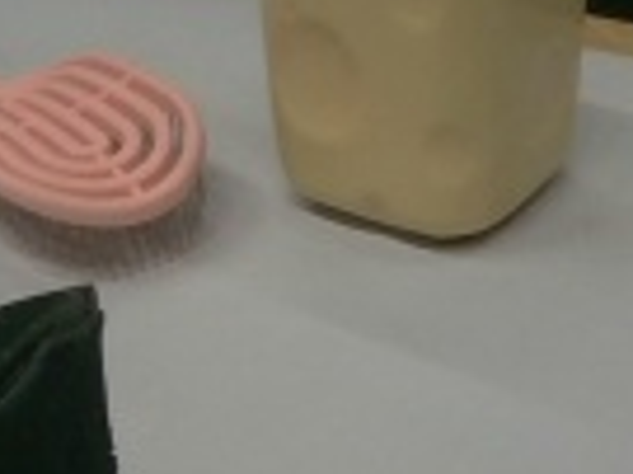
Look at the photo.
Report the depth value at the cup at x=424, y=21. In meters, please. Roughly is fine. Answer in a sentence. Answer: The distance from the camera to the cup at x=424, y=21 is 0.28m.
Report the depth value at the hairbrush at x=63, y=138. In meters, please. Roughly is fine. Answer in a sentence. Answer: The distance from the camera to the hairbrush at x=63, y=138 is 0.33m.
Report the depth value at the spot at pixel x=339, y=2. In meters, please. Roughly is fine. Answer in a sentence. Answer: The distance from the camera to the spot at pixel x=339, y=2 is 0.29m.
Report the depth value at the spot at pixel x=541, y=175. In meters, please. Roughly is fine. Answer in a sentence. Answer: The distance from the camera to the spot at pixel x=541, y=175 is 0.33m.
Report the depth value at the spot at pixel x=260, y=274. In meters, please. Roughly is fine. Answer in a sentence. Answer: The distance from the camera to the spot at pixel x=260, y=274 is 0.31m.
